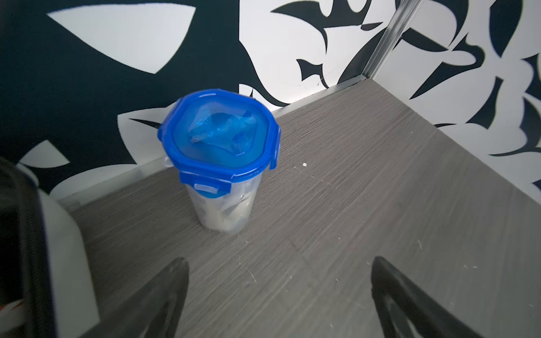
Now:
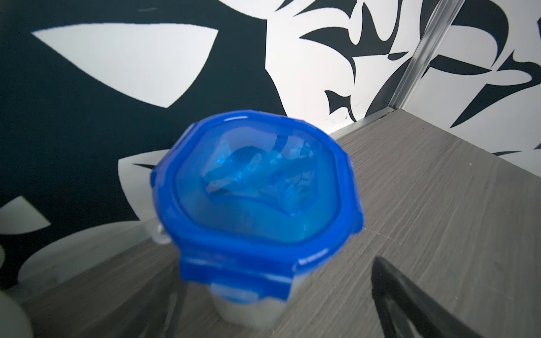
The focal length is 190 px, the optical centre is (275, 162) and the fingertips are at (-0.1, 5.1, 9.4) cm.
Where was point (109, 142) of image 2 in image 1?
[110, 101]
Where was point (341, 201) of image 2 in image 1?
[265, 149]
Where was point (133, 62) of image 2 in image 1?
[125, 36]
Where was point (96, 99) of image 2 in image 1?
[98, 66]
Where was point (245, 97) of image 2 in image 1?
[221, 64]
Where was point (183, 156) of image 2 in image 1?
[176, 119]
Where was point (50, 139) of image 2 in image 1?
[64, 98]
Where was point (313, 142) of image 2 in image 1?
[258, 114]
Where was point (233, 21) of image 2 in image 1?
out of view
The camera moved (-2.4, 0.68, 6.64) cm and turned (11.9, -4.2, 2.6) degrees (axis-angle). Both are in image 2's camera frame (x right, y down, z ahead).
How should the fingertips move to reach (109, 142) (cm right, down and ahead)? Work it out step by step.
Same point in image 1: (110, 101)
Lens distortion: small
Without the rotation = (110, 101) rotated by (-11.9, 4.2, -2.6) degrees = (137, 151)
Disparity in x = 137 - 109 = 28 px
Pixels from centre = 137 - 275 = -138 px
Depth = (focal length · move right - pixels from centre · move ahead) / disparity = (190 · (-2.4) - (-138) · 6.64) / 28 = (-456 - (-916.32)) / 28 = 460.32 / 28 = 16.4 cm
Right of the camera = (x - centre x) · depth / focal length = (109 - 275) · 16.4 / 190 = -14.3 cm
Down from the camera = (y - centre y) · depth / focal length = (142 - 162) · 16.4 / 190 = -1.7 cm
From the fingertips = (right, down, depth) - fingertips = (-14.3, -1.7, 16.4) - (-0.1, 5.1, 9.4) = (-14.2, -6.8, 7.0) cm
Is that point where the fingertips would close? no
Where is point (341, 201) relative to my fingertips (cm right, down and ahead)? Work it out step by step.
Same point in image 1: (265, 149)
Lens distortion: small
Without the rotation = (265, 149) rotated by (-11.9, 4.2, -2.6) degrees = (279, 189)
Disparity in x = 279 - 341 = -62 px
Pixels from centre = 279 - 275 = 4 px
Depth = (focal length · move right - pixels from centre · move ahead) / disparity = (190 · (-2.4) - 4 · 6.64) / (-62) = (-456 - 26.56) / (-62) = -482.56 / (-62) = 7.8 cm
Right of the camera = (x - centre x) · depth / focal length = (341 - 275) · 7.8 / 190 = 2.7 cm
Down from the camera = (y - centre y) · depth / focal length = (201 - 162) · 7.8 / 190 = 1.6 cm
From the fingertips = (right, down, depth) - fingertips = (2.7, 1.6, 7.8) - (-0.1, 5.1, 9.4) = (2.8, -3.5, -1.6) cm
Is that point where the fingertips would close? no
